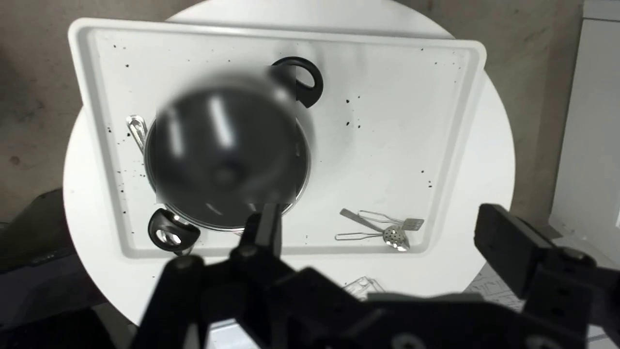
How far does the camera sit from the point at [503, 52]? Use a full sentence. The point at [503, 52] sits 1.326 m from the camera.
Which one's nearer, the point at [105, 42] or the point at [432, 166]? Use a full sentence. Comparing how far the point at [105, 42] and the point at [432, 166] are from the camera, the nearer is the point at [105, 42].
what depth is the point at [26, 156] at
Use a full sentence. The depth at the point at [26, 156] is 1.396 m.
I need to know: is the point at [346, 88] over 0.4 m from the camera? yes
What depth does the camera see the point at [427, 104] at? Use a full sentence. The distance from the camera to the point at [427, 104] is 0.648 m.
Tell me how far into the scene the point at [284, 159] sits, measured from the camera. Use a full sentence. Along the camera's viewing axis, the point at [284, 159] is 0.581 m out.
